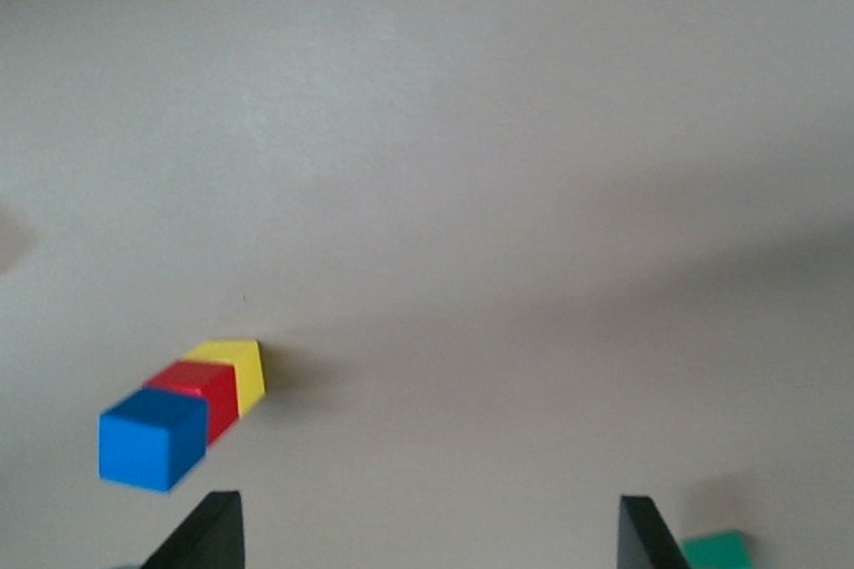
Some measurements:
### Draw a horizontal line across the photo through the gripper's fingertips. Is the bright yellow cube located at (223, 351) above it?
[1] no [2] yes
2

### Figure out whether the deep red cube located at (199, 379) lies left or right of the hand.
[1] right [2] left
2

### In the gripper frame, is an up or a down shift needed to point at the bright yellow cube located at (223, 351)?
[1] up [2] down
2

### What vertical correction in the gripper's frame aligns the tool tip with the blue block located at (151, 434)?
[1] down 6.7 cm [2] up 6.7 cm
1

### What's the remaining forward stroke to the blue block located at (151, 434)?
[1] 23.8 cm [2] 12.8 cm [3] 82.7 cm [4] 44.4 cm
1

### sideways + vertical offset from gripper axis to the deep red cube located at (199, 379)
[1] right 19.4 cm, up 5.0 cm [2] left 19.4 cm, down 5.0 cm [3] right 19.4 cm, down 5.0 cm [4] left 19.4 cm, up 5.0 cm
2

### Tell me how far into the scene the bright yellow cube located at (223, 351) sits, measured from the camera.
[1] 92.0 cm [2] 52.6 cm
2

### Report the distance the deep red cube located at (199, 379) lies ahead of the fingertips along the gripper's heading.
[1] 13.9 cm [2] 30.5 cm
2

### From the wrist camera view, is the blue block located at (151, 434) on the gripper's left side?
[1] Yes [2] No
1

